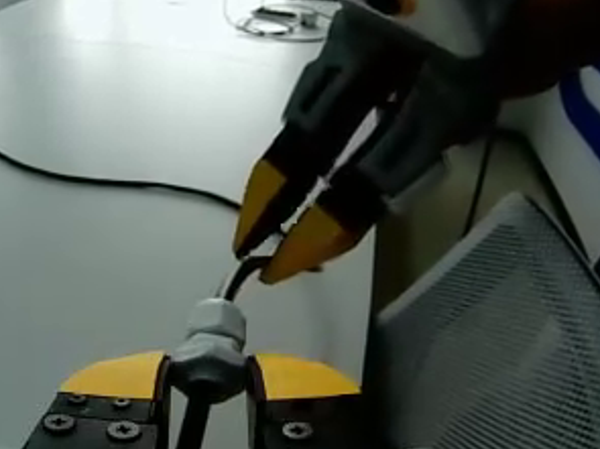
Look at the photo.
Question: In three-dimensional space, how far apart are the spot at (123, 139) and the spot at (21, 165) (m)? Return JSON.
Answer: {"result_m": 0.141}

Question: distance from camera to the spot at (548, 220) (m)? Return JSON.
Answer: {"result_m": 0.246}

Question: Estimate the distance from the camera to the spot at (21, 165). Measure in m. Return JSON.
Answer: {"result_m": 0.444}

